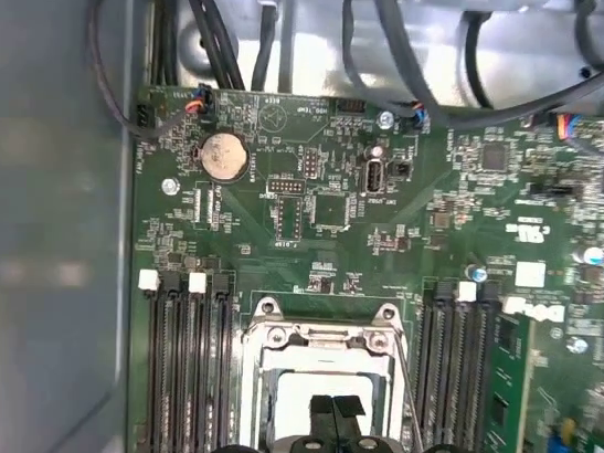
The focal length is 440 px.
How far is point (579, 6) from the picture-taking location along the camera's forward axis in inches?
8.60

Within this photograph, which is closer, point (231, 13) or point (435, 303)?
point (435, 303)

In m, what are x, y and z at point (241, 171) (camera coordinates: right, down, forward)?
(-0.027, -0.024, 0.198)

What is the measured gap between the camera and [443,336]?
20.2 cm

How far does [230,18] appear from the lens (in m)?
0.22

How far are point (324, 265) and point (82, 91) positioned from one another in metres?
0.12

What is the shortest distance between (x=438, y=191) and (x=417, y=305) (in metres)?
0.05

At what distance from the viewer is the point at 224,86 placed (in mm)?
210

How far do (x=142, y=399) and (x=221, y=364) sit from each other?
1.62 inches

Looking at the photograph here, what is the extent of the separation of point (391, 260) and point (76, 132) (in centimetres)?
13.9

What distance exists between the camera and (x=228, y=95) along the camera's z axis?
0.20 metres

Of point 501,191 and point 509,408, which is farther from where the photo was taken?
point 501,191

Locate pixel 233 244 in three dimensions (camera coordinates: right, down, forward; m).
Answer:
(-0.031, 0.009, 0.202)

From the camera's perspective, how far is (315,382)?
19.6 centimetres

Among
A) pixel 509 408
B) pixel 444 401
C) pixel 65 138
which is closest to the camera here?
pixel 65 138

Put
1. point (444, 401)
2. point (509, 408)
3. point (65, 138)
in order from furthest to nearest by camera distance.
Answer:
point (444, 401) → point (509, 408) → point (65, 138)

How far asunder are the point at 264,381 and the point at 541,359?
0.14m

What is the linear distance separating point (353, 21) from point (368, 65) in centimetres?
2.3

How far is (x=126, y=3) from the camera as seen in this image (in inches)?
7.33

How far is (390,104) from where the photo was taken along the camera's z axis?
0.19 metres

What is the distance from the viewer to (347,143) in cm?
20.2

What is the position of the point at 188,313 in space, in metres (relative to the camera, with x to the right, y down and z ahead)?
(-0.052, 0.040, 0.199)

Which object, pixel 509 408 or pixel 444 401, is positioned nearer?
pixel 509 408
